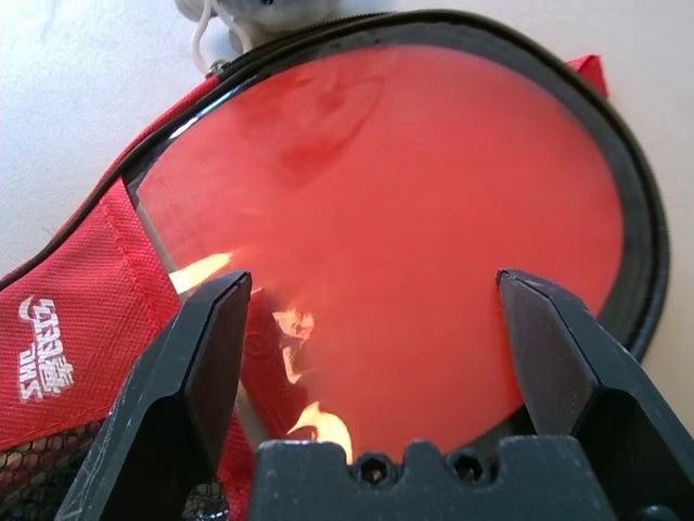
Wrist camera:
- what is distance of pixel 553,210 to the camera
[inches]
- 5.6 in
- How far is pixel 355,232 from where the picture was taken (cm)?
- 13.9 cm
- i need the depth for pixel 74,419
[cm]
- 12.2 cm
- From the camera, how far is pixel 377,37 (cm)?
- 17.3 cm
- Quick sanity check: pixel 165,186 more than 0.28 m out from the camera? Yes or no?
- no
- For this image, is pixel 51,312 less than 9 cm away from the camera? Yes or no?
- no
